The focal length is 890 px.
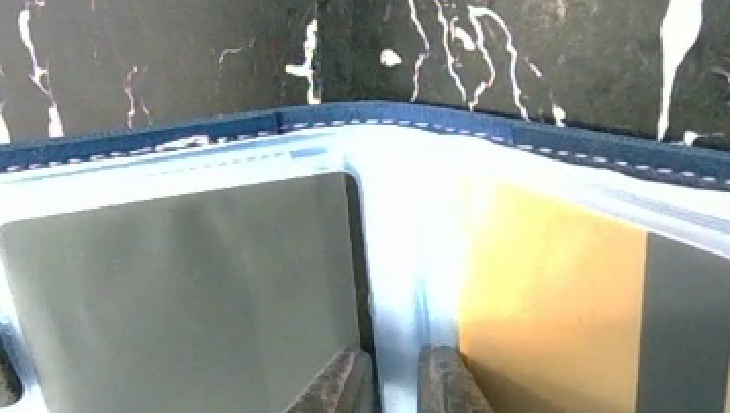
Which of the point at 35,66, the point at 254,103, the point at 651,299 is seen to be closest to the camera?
the point at 651,299

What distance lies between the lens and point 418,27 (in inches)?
5.27

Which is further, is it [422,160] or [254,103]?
[254,103]

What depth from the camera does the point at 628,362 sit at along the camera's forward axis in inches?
4.37

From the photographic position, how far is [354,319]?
14.9 centimetres

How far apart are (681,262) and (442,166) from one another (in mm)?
43

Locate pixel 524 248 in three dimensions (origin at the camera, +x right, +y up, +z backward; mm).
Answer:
(22, -6, -121)

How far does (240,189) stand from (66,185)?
2.5cm

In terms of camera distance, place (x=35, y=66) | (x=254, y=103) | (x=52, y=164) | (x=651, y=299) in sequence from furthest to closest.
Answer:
(x=35, y=66)
(x=254, y=103)
(x=52, y=164)
(x=651, y=299)

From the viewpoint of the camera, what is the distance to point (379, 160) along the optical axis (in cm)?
14.1

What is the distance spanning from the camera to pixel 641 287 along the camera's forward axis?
10.6 cm

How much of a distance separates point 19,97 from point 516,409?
0.544 ft

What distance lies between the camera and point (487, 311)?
13.1 centimetres

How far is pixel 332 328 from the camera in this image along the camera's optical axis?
5.83 inches

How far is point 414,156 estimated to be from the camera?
13.8 centimetres

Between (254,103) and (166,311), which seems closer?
(166,311)

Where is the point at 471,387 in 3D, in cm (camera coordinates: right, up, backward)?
(1.5, -2.5, -11.8)

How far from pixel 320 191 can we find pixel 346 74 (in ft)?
0.068

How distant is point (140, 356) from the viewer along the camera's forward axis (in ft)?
0.465

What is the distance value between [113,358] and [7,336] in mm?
16

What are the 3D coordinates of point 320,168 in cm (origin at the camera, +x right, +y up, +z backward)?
(-0.7, 0.6, -14.1)

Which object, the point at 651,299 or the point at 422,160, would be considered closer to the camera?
the point at 651,299

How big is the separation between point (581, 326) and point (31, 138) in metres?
0.174
